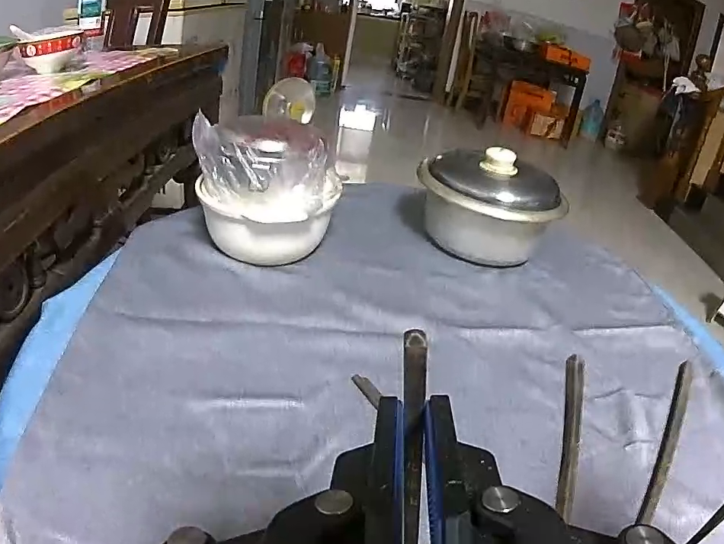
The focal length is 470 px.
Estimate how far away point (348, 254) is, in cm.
59.7
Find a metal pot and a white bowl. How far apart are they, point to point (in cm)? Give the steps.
Metal pot: pixel (488, 208), depth: about 57.1 cm
White bowl: pixel (243, 239), depth: about 50.7 cm
Offset across the image: about 29.0 cm
Depth offset = 57.1 - 50.7 = 6.4 cm
Total distance = sqrt(offset across the image^2 + depth offset^2) = sqrt(29.0^2 + 6.4^2) = 29.7 cm
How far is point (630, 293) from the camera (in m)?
0.655
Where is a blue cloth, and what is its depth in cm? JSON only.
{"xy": [27, 380], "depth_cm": 31.6}
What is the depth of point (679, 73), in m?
4.255
